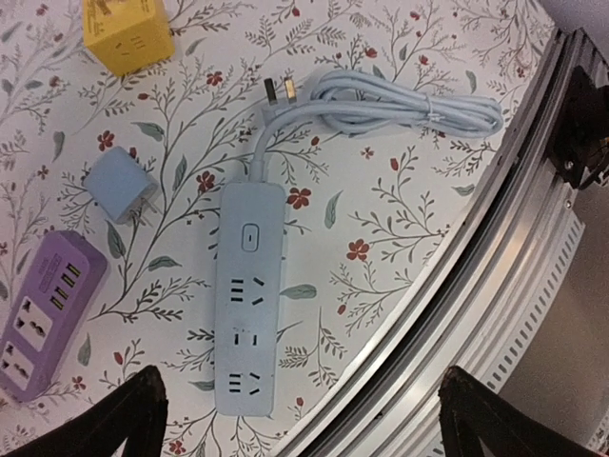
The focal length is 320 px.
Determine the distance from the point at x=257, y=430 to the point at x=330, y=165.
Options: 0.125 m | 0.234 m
0.234 m

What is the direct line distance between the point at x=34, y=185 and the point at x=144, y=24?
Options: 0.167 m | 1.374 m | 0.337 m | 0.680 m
0.167 m

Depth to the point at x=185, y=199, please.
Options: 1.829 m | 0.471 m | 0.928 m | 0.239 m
0.239 m

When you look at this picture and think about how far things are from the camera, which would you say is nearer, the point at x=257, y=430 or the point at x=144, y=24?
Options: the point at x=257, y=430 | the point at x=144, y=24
the point at x=144, y=24

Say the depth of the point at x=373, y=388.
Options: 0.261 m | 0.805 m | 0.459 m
0.261 m

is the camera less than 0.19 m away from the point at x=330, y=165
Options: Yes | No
No

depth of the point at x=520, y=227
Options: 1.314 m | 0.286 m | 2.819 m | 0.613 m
0.286 m

